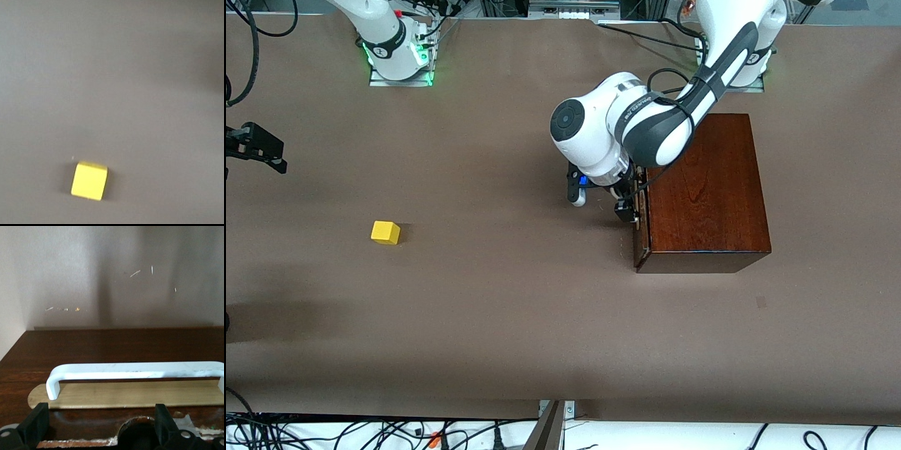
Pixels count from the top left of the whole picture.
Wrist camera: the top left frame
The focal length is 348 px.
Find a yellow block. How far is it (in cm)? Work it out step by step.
Position in the image: (89, 182)
Endpoints: (74, 177), (105, 183)
Size in the image = sqrt((105 - 74)^2 + (183 - 177)^2) = 32 px
True size: about 4.9 cm
Distance = focal length * true size / size in the image = 348 * 4.9 / 32 = 53.3 cm
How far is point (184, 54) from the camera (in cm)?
58.2
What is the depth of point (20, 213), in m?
0.61
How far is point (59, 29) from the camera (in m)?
0.58
